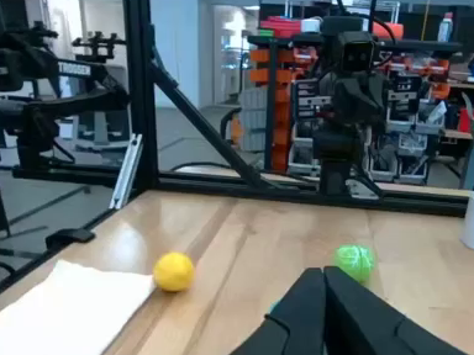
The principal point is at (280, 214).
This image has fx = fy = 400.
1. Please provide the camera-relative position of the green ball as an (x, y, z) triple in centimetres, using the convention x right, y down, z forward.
(7.8, 4.7, 43.8)
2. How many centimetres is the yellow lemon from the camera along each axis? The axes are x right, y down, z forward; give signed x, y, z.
(-10.9, 5.7, 40.5)
